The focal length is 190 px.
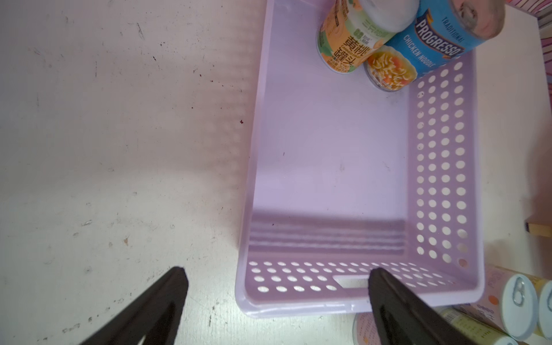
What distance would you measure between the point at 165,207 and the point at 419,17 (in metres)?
0.32

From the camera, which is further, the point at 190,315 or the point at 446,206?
the point at 446,206

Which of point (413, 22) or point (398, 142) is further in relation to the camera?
point (398, 142)

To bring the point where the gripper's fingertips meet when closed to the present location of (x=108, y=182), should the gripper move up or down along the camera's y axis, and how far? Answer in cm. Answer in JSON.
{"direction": "up", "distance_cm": 3.9}

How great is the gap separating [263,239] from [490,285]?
1.007ft

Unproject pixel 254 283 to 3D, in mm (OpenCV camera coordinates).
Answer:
(-18, 86, 155)

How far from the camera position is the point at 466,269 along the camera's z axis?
209 millimetres

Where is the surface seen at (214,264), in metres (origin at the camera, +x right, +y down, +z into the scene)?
(-0.065, 0.093, 0.200)

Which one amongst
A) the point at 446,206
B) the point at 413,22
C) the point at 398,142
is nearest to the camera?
the point at 413,22

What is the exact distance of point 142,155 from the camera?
190mm

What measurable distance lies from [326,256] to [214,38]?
0.905ft

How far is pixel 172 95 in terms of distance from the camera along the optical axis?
20.2 centimetres

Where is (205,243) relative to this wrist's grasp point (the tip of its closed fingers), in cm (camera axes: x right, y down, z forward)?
(-7.4, 2.2, 10.4)

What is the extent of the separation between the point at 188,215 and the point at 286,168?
11.7 cm

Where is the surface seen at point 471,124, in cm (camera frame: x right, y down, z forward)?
(22.5, -4.8, 22.3)

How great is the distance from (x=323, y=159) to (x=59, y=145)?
0.27 metres

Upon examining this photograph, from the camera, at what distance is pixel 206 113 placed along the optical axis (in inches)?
8.30

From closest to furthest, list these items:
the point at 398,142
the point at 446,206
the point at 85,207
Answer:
the point at 85,207
the point at 446,206
the point at 398,142

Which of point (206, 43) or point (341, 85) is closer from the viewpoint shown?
point (206, 43)

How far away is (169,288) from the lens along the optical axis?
0.09 m

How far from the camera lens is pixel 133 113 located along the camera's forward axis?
19.1 centimetres

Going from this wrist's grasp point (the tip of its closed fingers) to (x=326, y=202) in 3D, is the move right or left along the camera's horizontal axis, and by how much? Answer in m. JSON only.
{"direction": "right", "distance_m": 0.062}

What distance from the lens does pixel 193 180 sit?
201 mm

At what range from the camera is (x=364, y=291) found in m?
0.17

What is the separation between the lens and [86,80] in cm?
18.2

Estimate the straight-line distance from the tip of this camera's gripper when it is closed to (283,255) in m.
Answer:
0.14

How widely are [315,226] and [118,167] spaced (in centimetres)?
21.6
